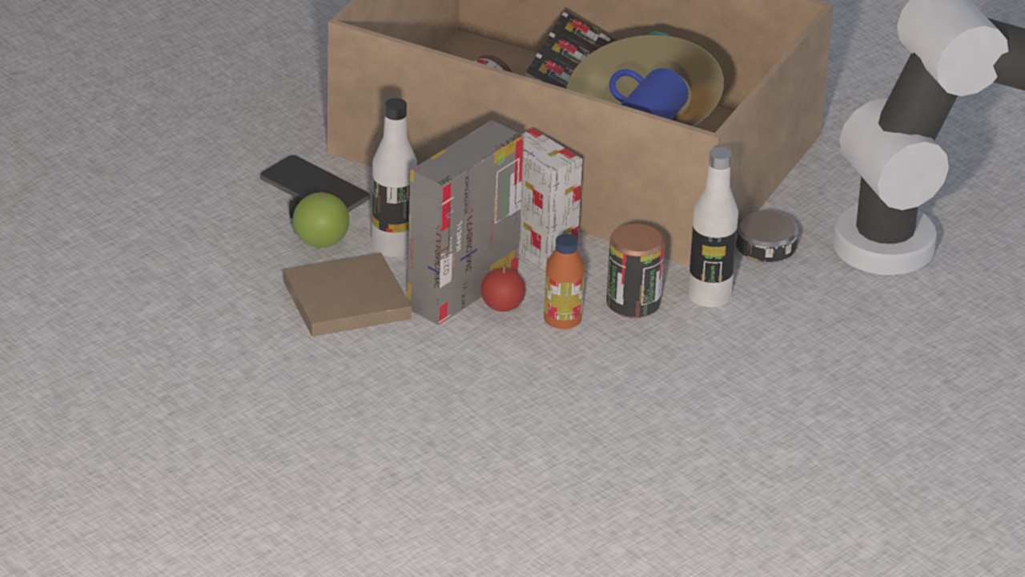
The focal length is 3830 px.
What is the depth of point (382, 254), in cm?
525.4
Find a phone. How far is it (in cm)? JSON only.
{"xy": [311, 181], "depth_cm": 541.8}
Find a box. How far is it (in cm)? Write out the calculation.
Location: (547, 196)
Edges: (549, 256), (551, 140)
Size in pixels = √((551 − 549)² + (256 − 140)²) = 116 px
Actual size ≈ 15.9 cm
Depth = focal length × actual size ÷ size in pixels = 3830 × 15.9 ÷ 116 = 525.0 cm
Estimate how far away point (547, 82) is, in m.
5.439
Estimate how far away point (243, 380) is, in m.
5.043
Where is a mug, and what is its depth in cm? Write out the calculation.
Location: (653, 92)
Edges: (611, 77), (687, 99)
Size in pixels = √((687 − 611)² + (99 − 77)²) = 79 px
Actual size ≈ 11.0 cm
Depth = focal length × actual size ÷ size in pixels = 3830 × 11.0 ÷ 79 = 533.3 cm
